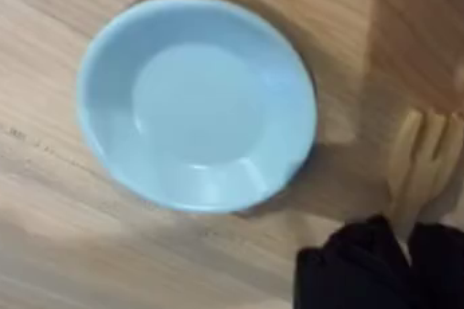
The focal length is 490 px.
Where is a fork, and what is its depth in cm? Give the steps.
Location: (423, 160)
Opposite edges: (388, 164), (447, 183)
Apparent size = √((447 - 388)² + (183 - 164)²) = 62 px
Physical size ≈ 2.5 cm
Distance = focal length × physical size / apparent size = 490 × 2.5 / 62 = 19.8 cm
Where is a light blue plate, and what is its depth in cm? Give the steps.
Location: (197, 102)
Opposite edges: (77, 104), (315, 104)
Apparent size = 315 - 77 = 238 px
Physical size ≈ 7.8 cm
Distance = focal length × physical size / apparent size = 490 × 7.8 / 238 = 16.1 cm
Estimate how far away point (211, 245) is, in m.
0.21
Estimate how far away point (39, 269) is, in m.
0.22
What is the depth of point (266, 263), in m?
0.22
